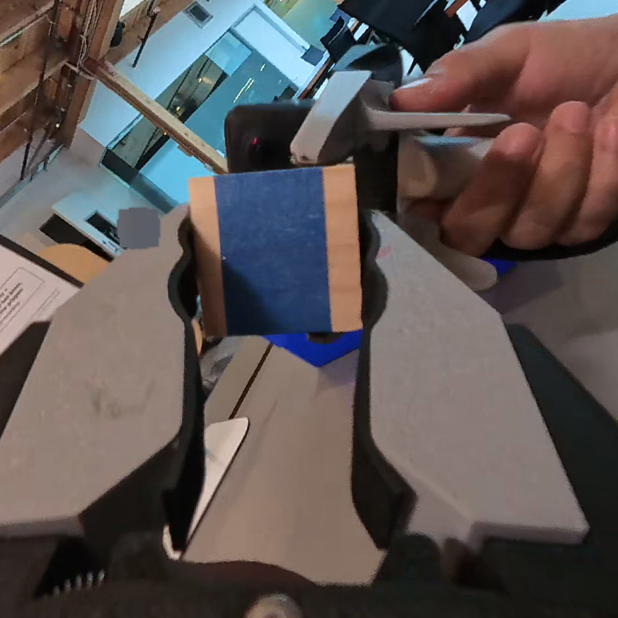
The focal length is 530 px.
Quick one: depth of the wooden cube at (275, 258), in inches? It's roughly 4.8 inches from the lens.
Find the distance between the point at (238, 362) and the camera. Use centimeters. 90.2 centimeters from the camera.
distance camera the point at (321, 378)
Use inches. Looks like 23.2 inches.
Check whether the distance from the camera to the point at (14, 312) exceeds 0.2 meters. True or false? True
